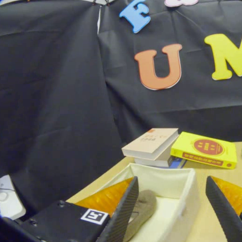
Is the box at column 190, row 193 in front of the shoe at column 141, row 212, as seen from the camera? yes
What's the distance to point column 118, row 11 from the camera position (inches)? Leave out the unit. 36.5
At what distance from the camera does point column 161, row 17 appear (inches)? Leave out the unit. 29.9
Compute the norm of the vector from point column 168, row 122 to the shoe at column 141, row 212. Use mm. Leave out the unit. 722
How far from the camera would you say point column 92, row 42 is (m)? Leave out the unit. 1.016
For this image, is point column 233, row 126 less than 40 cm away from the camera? no
